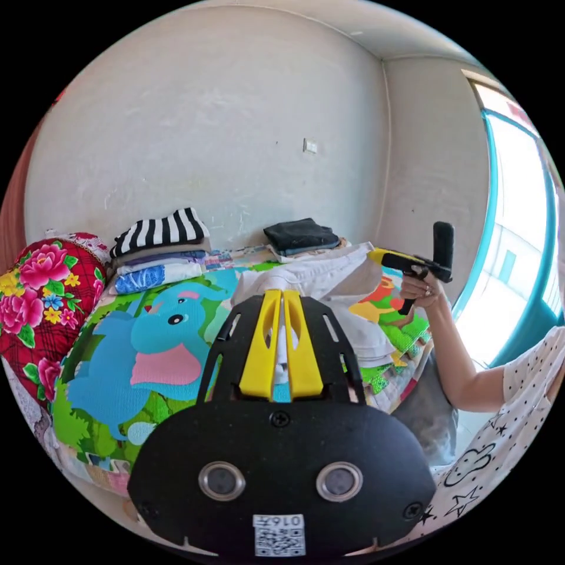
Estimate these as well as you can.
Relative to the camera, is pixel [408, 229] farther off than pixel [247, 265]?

yep

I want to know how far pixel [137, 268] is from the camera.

0.53 meters

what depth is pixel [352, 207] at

1.44 meters

